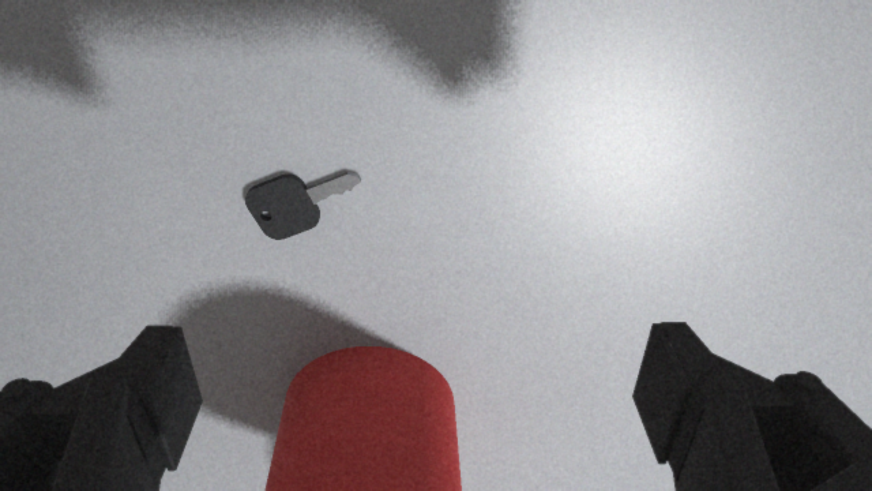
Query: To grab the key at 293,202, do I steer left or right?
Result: The lateral correction needed for the key at 293,202 is to the left.
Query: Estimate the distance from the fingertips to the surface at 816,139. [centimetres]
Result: The straight-line distance between the gripper tips and the surface at 816,139 is 16.6 cm.
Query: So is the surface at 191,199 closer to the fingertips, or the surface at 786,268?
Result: Between the surface at 191,199 and the surface at 786,268, the closer to the fingers is the surface at 191,199.
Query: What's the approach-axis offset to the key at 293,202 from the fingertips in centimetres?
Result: The along-axis distance from the fingertips to the key at 293,202 works out to 8.7 cm.
